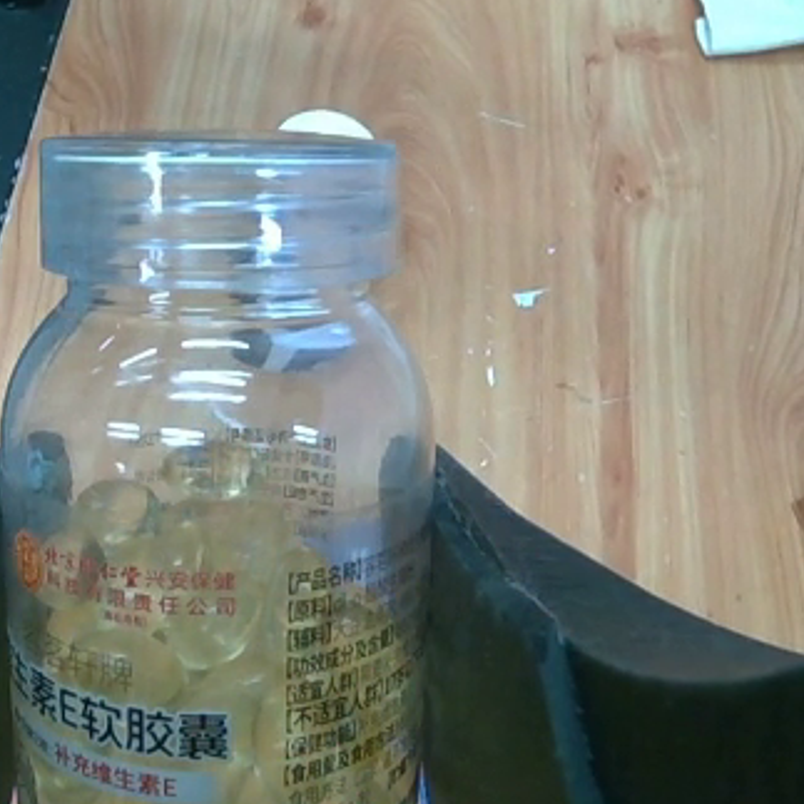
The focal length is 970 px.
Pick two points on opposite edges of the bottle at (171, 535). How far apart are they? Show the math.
Physical size ≈ 4.4 cm
Edges: (8, 535), (424, 535)
Apparent size = 424 - 8 = 416 px
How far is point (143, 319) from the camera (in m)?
0.094
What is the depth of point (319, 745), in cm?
9.7
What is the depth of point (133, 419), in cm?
9.3
